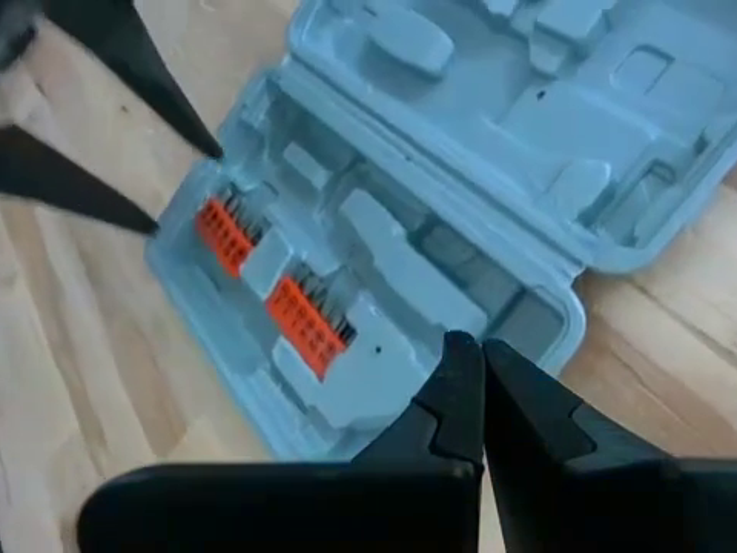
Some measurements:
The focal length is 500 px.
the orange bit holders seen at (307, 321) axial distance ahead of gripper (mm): 93
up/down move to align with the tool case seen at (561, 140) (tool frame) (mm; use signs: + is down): -39
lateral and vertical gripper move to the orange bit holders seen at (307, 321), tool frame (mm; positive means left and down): (+66, +34)
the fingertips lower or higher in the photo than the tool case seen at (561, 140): lower
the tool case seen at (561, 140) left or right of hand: right
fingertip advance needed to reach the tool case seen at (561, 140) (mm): 93
